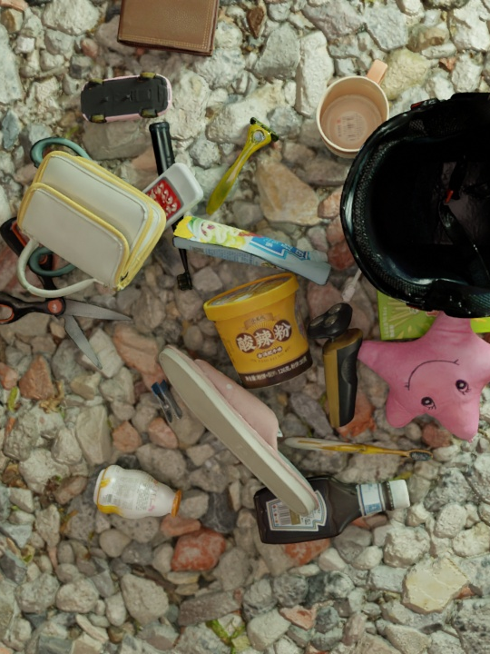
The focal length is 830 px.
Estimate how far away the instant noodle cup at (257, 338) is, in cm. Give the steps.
Endpoints: (246, 283), (284, 382)
Physical size ≈ 13.0 cm
Apparent size = √((284 − 246)² + (382 − 283)²) = 106 px
Distance = focal length × physical size / apparent size = 830 × 13.0 / 106 = 101.8 cm
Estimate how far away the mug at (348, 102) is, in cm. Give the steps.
Endpoints: (387, 67), (323, 141)
Physical size ≈ 11.6 cm
Apparent size = √((387 − 323)² + (141 − 67)²) = 98 px
Distance = focal length × physical size / apparent size = 830 × 11.6 / 98 = 98.2 cm
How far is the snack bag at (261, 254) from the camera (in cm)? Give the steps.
Endpoints: (174, 229), (331, 269)
Physical size ≈ 19.6 cm
Apparent size = √((331 − 174)² + (269 − 229)²) = 162 px
Distance = focal length × physical size / apparent size = 830 × 19.6 / 162 = 100.4 cm
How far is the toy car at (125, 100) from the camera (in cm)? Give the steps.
Endpoints: (80, 101), (171, 93)
Physical size ≈ 11.5 cm
Apparent size = √((171 − 80)² + (101 − 93)²) = 91 px
Distance = focal length × physical size / apparent size = 830 × 11.5 / 91 = 104.9 cm
